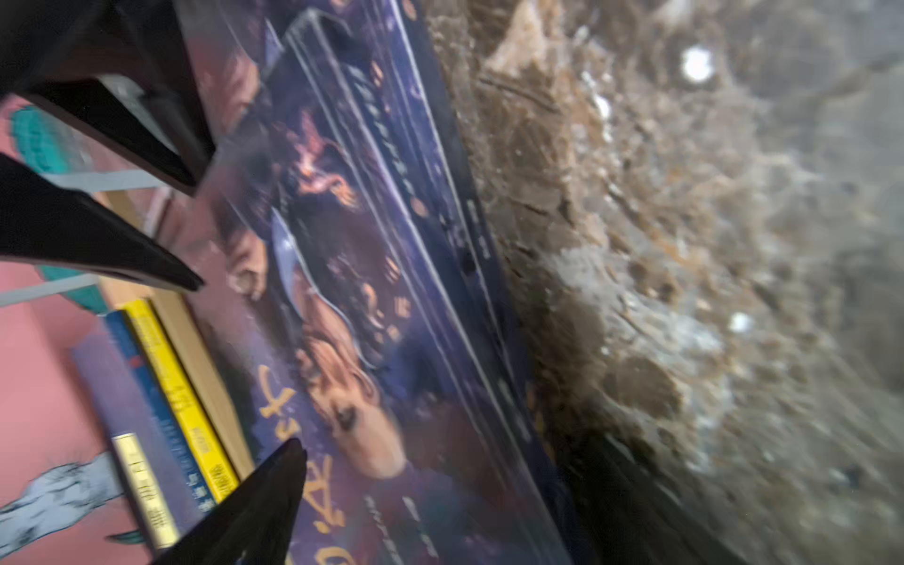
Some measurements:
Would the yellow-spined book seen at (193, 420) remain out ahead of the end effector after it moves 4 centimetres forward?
yes
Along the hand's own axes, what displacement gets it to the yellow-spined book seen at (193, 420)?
left by 16.0 centimetres, then down by 8.1 centimetres, then forward by 7.9 centimetres
